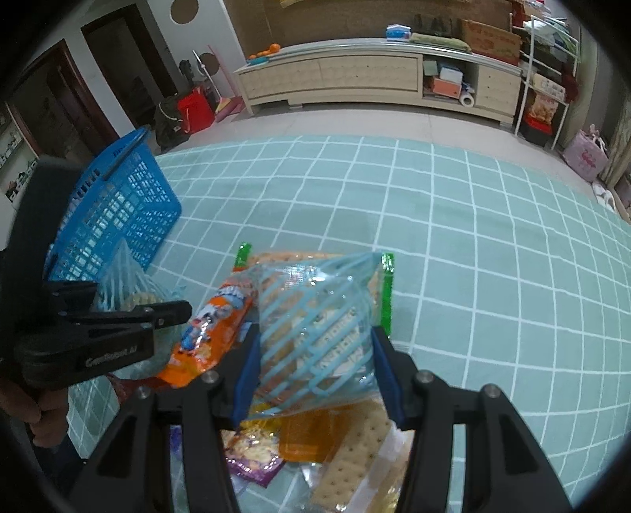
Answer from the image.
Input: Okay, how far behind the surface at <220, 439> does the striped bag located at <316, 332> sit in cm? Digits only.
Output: 4.6
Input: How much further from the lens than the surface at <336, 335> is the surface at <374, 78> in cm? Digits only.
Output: 89.3
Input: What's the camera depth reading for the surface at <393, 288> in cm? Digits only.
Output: 17.4
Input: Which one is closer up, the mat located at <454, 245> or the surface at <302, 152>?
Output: mat located at <454, 245>
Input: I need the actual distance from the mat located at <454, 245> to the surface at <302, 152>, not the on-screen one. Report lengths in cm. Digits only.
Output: 21.1
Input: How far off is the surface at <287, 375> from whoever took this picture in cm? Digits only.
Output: 9.3
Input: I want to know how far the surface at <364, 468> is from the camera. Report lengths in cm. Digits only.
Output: 10.1
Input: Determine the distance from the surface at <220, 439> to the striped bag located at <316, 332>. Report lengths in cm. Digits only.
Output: 5.7
